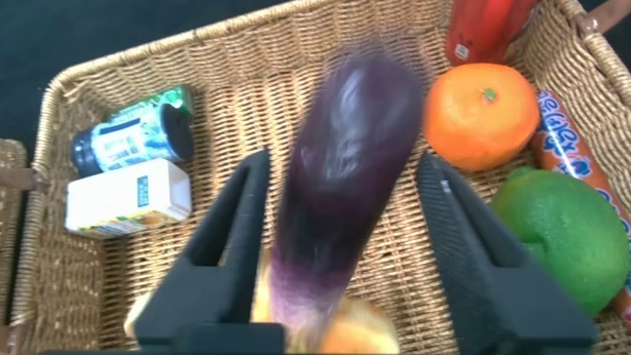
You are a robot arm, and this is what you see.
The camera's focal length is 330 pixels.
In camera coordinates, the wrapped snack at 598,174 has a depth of 21 centimeters.
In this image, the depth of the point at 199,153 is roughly 30 centimeters.
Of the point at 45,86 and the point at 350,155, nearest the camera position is the point at 350,155.
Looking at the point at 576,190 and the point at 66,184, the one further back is the point at 66,184.
